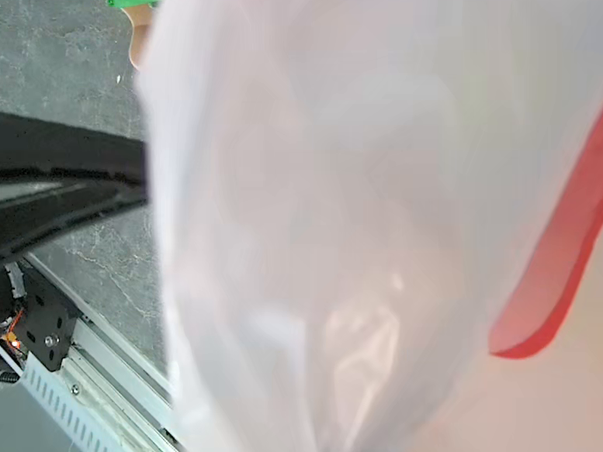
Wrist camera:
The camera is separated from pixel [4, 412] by 624 mm.
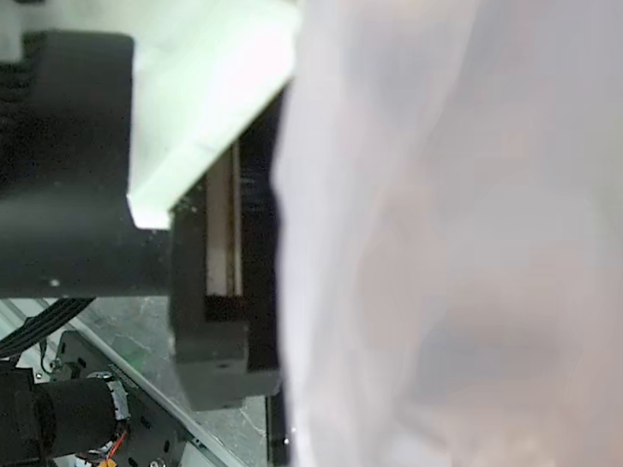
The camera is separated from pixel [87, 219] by 138 mm.
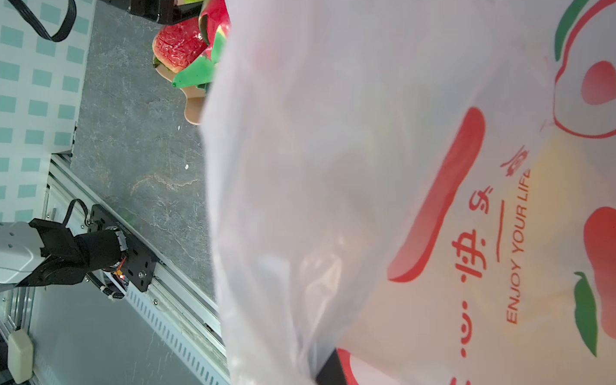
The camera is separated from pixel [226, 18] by 274 mm.
